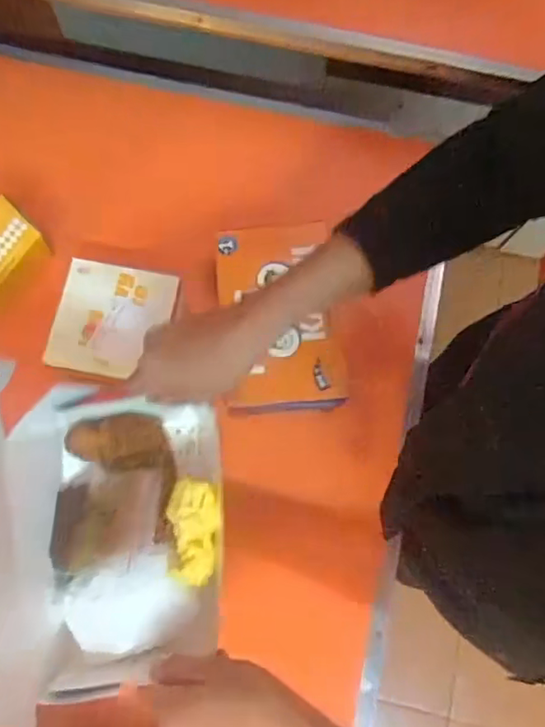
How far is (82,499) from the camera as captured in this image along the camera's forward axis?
1.373ft

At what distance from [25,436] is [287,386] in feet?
0.72

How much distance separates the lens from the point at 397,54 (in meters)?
0.56

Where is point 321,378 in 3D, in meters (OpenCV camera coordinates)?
(0.043, 0.012, 0.505)

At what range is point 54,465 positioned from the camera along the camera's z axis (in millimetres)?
430

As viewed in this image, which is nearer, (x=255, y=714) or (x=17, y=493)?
(x=255, y=714)

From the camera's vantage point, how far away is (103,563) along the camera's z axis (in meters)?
0.40

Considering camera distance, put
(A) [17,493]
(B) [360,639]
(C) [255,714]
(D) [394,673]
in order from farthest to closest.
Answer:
(B) [360,639]
(D) [394,673]
(A) [17,493]
(C) [255,714]

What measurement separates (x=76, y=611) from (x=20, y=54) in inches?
24.25

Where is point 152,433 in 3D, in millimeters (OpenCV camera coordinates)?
(-94, 54, 432)

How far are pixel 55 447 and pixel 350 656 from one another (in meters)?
0.33

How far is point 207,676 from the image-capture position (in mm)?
358

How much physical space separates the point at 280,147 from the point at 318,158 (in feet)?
0.15

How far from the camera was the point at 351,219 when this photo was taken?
38.8 cm

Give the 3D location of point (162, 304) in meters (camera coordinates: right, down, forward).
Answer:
(-0.108, -0.058, 0.534)

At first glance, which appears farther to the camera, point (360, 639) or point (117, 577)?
point (360, 639)

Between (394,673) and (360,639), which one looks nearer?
(394,673)

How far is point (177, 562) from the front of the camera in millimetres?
409

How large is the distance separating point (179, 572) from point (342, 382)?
0.694 ft

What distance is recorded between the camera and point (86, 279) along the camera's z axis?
54.3 cm

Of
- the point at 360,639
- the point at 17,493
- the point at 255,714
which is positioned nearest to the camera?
the point at 255,714

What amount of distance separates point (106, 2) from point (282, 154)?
0.788 feet

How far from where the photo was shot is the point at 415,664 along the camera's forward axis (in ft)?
1.61
